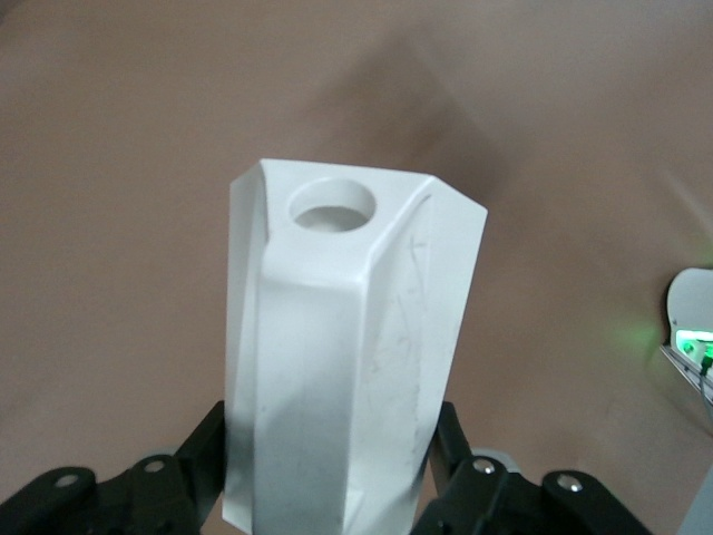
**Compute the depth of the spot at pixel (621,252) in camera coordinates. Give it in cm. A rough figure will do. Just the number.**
68

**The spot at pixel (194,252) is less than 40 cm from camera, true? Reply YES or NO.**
NO

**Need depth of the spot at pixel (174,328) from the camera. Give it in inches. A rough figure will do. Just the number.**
20

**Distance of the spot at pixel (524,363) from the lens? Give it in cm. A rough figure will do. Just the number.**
62

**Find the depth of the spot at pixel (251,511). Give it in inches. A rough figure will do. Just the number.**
5

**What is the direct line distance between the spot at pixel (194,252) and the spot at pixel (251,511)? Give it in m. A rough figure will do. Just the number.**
0.42

